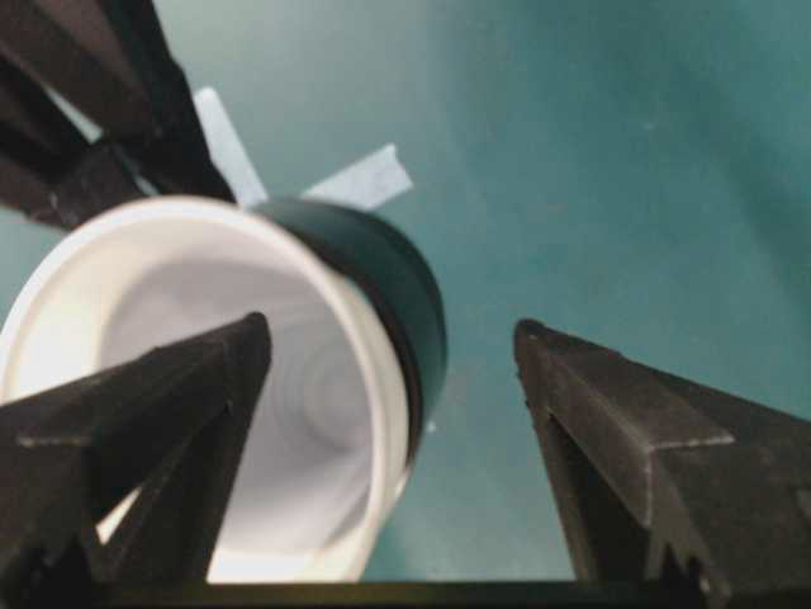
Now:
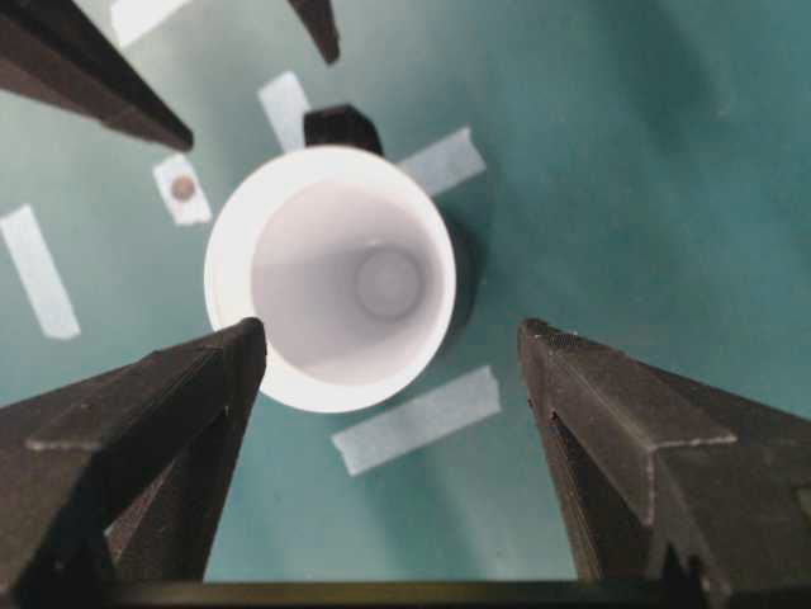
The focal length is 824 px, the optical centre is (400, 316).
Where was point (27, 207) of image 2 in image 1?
out of view
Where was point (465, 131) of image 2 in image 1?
[391, 148]
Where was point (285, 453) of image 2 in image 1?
hidden
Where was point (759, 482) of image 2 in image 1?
on the gripper
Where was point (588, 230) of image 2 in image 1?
[519, 244]
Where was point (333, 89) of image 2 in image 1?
[256, 102]
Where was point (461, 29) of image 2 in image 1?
[385, 38]
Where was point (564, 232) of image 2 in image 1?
[495, 247]
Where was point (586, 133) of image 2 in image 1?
[514, 145]
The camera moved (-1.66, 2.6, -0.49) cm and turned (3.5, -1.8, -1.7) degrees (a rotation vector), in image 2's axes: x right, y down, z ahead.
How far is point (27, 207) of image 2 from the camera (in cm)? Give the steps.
Match in image 1: out of view, so can't triangulate
Depth ≈ 35.8 cm
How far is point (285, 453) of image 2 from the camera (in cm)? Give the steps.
Match in image 1: hidden, so can't triangulate
Depth ≈ 33.6 cm
